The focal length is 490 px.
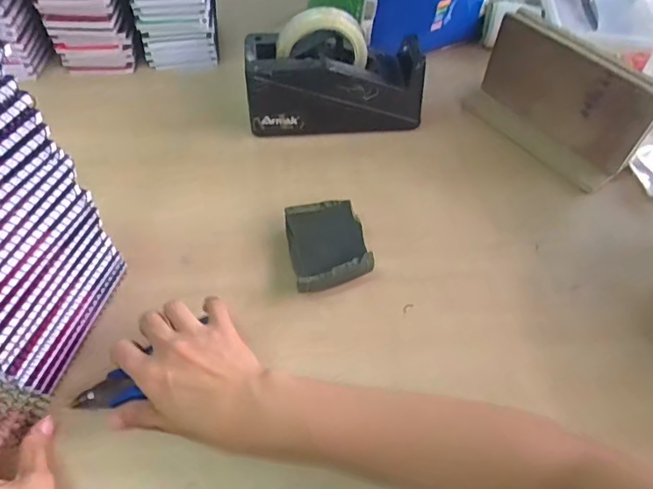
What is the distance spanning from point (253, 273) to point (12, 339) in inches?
7.72

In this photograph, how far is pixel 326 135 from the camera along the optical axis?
0.612 meters

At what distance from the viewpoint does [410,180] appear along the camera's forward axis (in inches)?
22.22

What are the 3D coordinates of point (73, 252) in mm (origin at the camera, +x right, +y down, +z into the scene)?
(-196, 6, 382)

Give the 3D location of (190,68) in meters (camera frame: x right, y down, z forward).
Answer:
(-0.187, -0.241, 0.673)

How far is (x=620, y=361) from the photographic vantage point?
442 millimetres

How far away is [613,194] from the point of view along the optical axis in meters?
0.557

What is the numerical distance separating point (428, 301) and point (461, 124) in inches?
10.33

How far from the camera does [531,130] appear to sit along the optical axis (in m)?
0.592

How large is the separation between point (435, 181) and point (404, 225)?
0.087m

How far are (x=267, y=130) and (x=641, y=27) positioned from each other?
1.787 ft

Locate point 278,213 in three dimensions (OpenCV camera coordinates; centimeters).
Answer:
(-4.9, -3.2, 50.0)

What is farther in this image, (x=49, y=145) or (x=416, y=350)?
(x=416, y=350)

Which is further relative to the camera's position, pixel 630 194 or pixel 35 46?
pixel 35 46

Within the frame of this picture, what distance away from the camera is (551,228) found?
527 mm

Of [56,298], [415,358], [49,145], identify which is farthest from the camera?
[415,358]

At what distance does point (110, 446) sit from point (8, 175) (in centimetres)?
21.4

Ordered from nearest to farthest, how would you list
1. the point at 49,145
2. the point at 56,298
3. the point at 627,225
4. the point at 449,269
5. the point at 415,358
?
1. the point at 49,145
2. the point at 56,298
3. the point at 415,358
4. the point at 449,269
5. the point at 627,225

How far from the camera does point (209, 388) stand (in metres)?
0.339

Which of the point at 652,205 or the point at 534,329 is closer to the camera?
the point at 534,329

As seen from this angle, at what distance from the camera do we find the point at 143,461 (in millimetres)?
372

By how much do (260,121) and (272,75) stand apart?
0.061m

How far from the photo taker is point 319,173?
56.0 centimetres
